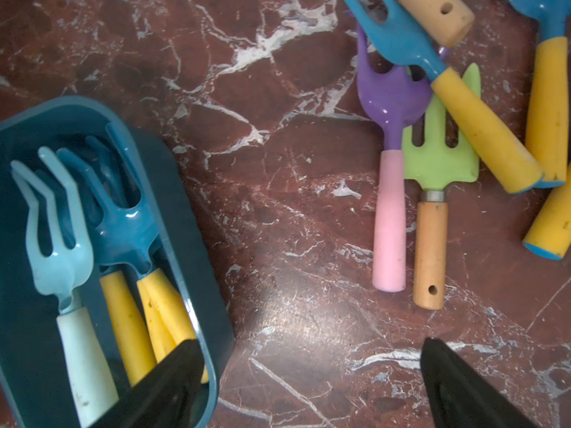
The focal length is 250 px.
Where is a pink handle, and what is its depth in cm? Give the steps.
Position in the image: (389, 229)
Opposite edges: (375, 220), (405, 221)
Size in pixels = √((405 − 375)² + (221 − 220)²) = 30 px
True size ≈ 2.3 cm
Depth = focal length × true size ÷ size in pixels = 250 × 2.3 ÷ 30 = 19.2 cm
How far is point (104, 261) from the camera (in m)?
0.208
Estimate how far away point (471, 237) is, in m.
0.220
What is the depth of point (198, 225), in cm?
23.9
